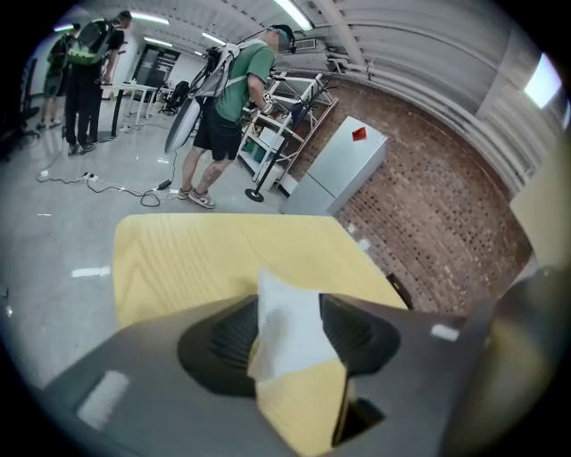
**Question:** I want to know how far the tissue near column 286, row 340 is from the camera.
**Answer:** The camera is 12 centimeters from the tissue near column 286, row 340.

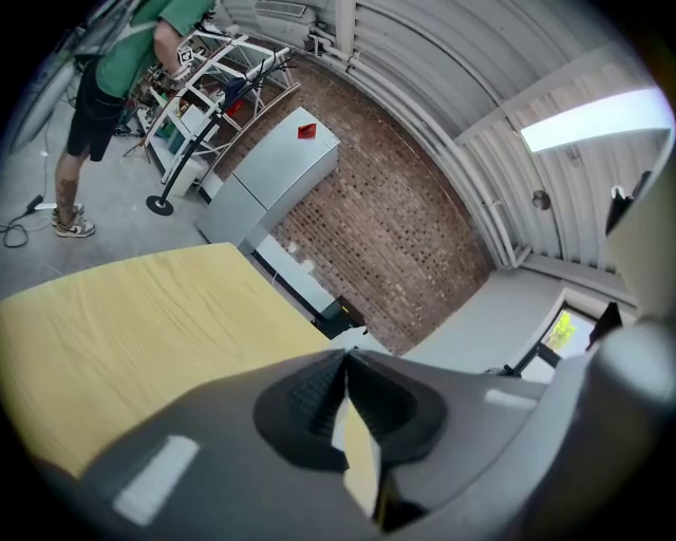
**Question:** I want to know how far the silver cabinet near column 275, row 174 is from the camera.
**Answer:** The camera is 115 centimeters from the silver cabinet near column 275, row 174.

